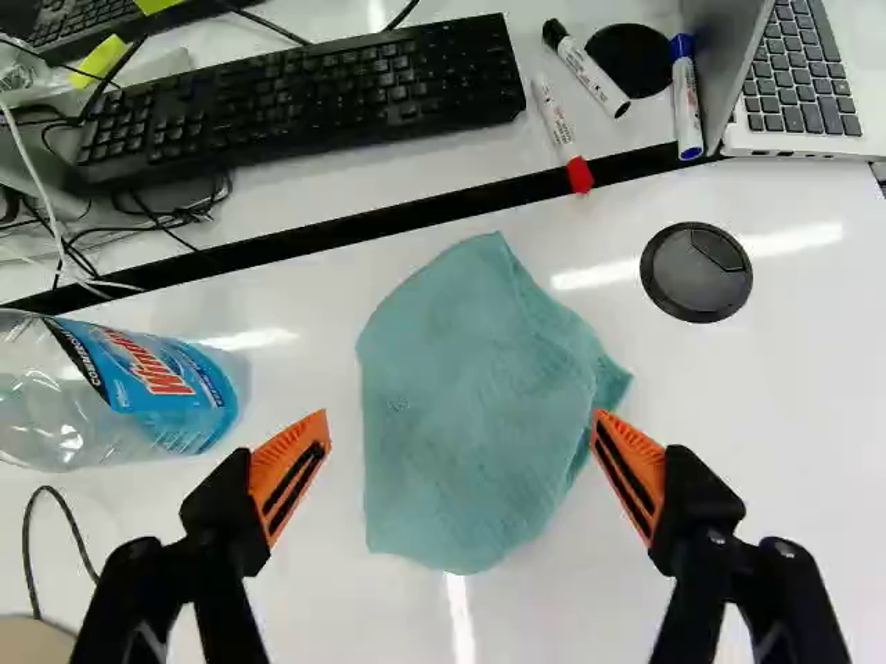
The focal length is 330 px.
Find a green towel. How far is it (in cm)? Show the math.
Location: (487, 376)
Edges: (366, 510), (570, 309)
Apparent size = sqrt((570 - 366)^2 + (510 - 309)^2) = 286 px
Real size ≈ 22.1 cm
Distance from the camera = focal length * real size / apparent size = 330 * 22.1 / 286 = 25.5 cm
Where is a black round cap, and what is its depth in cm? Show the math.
Location: (697, 273)
Edges: (641, 273), (752, 273)
Apparent size = 752 - 641 = 111 px
Real size ≈ 9.1 cm
Distance from the camera = focal length * real size / apparent size = 330 * 9.1 / 111 = 27.1 cm
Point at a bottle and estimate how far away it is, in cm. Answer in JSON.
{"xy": [93, 394], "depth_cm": 18.5}
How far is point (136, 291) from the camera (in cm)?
33.0
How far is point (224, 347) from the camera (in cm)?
30.6
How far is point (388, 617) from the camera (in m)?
0.26
